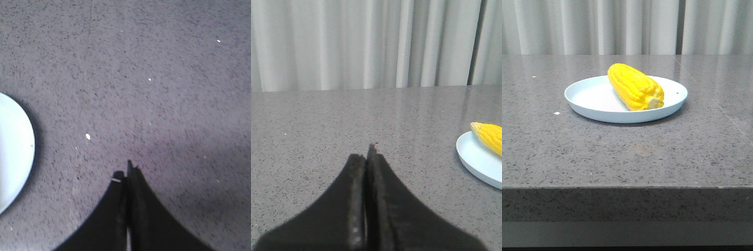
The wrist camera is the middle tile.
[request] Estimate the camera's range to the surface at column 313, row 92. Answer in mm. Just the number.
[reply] 764
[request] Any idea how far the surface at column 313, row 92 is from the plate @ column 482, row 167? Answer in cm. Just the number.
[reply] 51.8
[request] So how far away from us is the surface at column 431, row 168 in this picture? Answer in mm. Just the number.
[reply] 433
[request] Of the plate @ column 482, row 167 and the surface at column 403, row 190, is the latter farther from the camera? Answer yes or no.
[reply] No
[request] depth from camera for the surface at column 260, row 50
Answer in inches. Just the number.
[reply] 27.7
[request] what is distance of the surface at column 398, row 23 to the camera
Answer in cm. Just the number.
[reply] 75.2
